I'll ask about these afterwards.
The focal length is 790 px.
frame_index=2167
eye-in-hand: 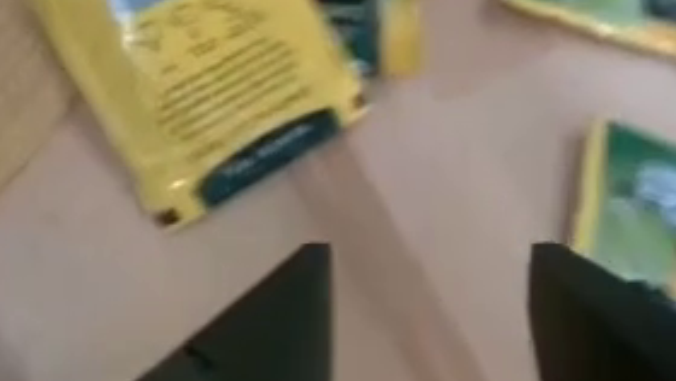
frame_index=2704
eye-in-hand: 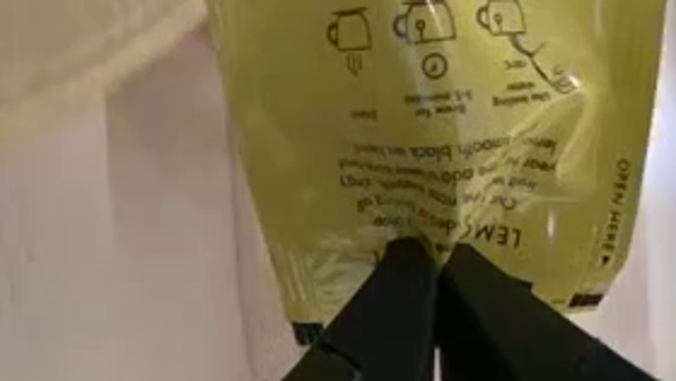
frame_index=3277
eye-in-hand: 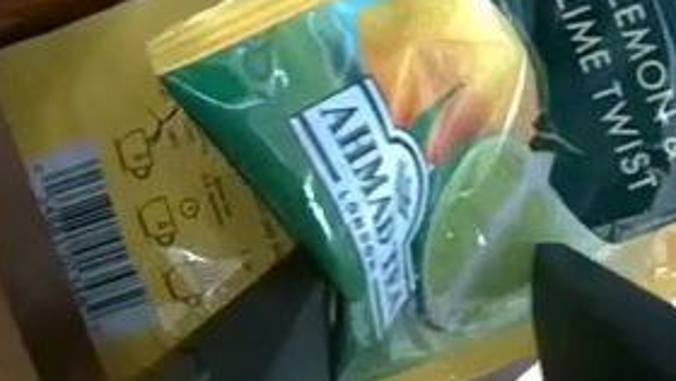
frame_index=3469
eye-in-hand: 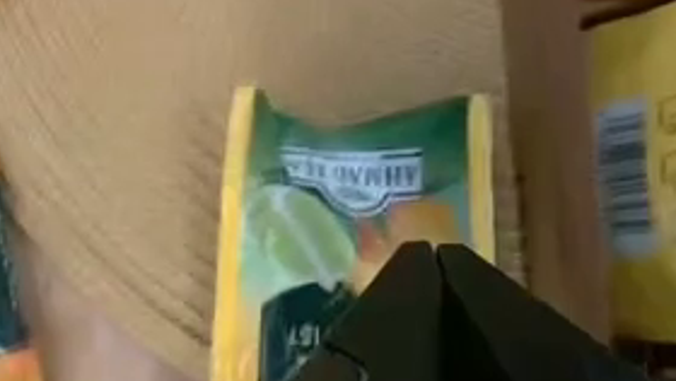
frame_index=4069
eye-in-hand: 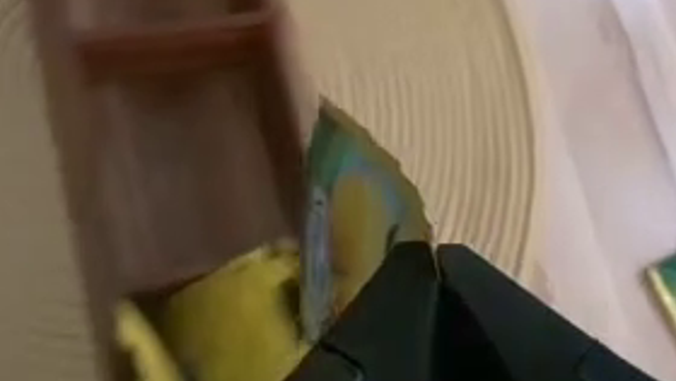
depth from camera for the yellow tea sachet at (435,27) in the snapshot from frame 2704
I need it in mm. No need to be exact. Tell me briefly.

Depth: 99 mm.

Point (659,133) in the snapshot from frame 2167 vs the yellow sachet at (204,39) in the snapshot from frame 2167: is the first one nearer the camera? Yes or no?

no

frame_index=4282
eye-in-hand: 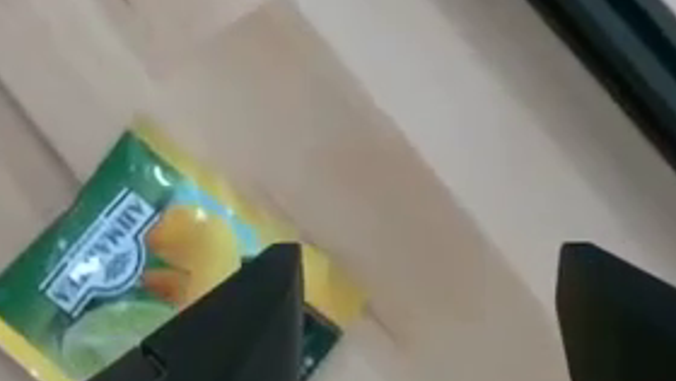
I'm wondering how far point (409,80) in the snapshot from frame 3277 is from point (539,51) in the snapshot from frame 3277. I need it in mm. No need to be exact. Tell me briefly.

My estimate is 17 mm.

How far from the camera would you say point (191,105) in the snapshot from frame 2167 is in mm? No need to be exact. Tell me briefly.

Close to 207 mm.

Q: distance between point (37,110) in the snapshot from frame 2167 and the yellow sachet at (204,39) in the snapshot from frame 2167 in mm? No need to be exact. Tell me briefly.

Straight line: 46 mm.

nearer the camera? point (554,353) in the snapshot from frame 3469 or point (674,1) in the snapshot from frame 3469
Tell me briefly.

The nearer one is point (554,353) in the snapshot from frame 3469.

